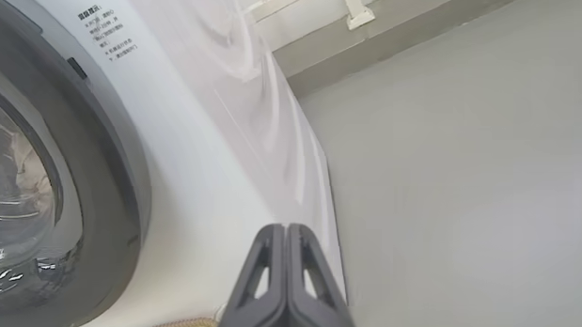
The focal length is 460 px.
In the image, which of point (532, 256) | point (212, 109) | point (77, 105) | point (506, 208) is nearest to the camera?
point (77, 105)

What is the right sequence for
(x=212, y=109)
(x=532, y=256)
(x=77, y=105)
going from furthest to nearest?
(x=532, y=256) → (x=212, y=109) → (x=77, y=105)

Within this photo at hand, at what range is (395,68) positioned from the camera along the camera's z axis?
1193 mm

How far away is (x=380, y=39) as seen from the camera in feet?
4.019

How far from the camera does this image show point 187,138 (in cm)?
45.0

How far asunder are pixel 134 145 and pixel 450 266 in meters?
0.454

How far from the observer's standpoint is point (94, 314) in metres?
0.518

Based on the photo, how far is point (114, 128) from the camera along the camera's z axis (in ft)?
1.336

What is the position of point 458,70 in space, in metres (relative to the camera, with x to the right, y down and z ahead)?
(0.364, -0.204, 1.046)

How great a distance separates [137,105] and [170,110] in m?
0.031

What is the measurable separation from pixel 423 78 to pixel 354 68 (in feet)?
0.754

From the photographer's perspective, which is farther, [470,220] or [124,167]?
[470,220]

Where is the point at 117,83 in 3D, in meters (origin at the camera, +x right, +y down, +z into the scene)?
(-0.159, -0.073, 0.417)

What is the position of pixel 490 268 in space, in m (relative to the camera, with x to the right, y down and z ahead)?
(0.263, 0.140, 0.613)

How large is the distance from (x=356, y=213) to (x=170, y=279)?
378 millimetres

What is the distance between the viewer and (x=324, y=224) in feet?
2.316

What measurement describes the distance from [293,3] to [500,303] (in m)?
1.014

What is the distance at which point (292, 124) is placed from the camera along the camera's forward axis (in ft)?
2.574

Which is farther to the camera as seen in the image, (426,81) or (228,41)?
(426,81)

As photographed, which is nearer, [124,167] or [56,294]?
[124,167]

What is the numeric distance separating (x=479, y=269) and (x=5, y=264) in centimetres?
60.3

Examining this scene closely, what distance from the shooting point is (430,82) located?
1.059 metres

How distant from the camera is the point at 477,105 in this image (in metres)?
0.912
